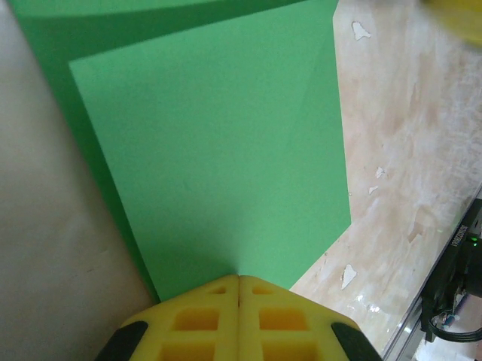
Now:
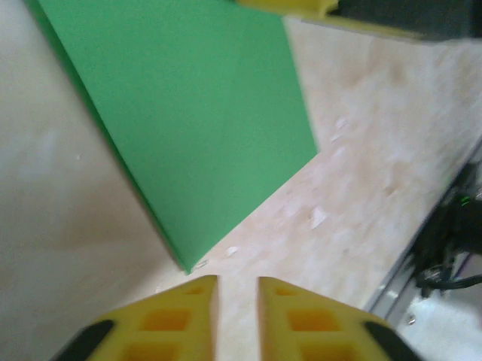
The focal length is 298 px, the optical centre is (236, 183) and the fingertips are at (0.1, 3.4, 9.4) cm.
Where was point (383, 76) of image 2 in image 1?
[421, 118]
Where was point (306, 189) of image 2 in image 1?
[341, 248]
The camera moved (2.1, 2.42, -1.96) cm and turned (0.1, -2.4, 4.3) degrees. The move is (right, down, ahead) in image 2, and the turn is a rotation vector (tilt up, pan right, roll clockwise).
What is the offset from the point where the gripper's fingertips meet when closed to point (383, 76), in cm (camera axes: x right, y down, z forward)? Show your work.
In image 1: (421, 118)
Lens distortion: small
Without the rotation = (421, 118) rotated by (-0.1, 2.4, -4.3) degrees = (433, 102)
Parallax in x = 433 − 383 = 50 px
Pixels from centre = 433 − 236 = 197 px
Depth = (focal length × move right − pixels from centre × move ahead) / parallax = (298 × 2.1 − 197 × (-1.96)) / 50 = (625.8 − (-386.12)) / 50 = 1011.92 / 50 = 20.2 cm
Right of the camera ≈ 10.2 cm
Down from the camera ≈ -7.3 cm
From the fingertips = (right, down, depth) − fingertips = (10.2, -7.3, 20.2) − (0.1, 3.4, 9.4) = (10.1, -10.7, 10.8) cm
Between the fingers? no
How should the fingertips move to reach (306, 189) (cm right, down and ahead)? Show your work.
In image 1: (341, 248)
Lens distortion: small
Without the rotation = (341, 248) rotated by (-0.1, 2.4, -4.3) degrees = (360, 241)
Parallax in x = 360 − 306 = 54 px
Pixels from centre = 360 − 236 = 124 px
Depth = (focal length × move right − pixels from centre × move ahead) / parallax = (298 × 2.1 − 124 × (-1.96)) / 54 = (625.8 − (-243.04)) / 54 = 868.84 / 54 = 16.1 cm
Right of the camera = (x − centre x) × depth / focal length = (306 − 236) × 16.1 / 298 = 3.8 cm
Down from the camera = (y − centre y) × depth / focal length = (189 − 183) × 16.1 / 298 = 0.3 cm
From the fingertips = (right, down, depth) − fingertips = (3.8, 0.3, 16.1) − (0.1, 3.4, 9.4) = (3.7, -3.1, 6.7) cm
Between the fingers? no
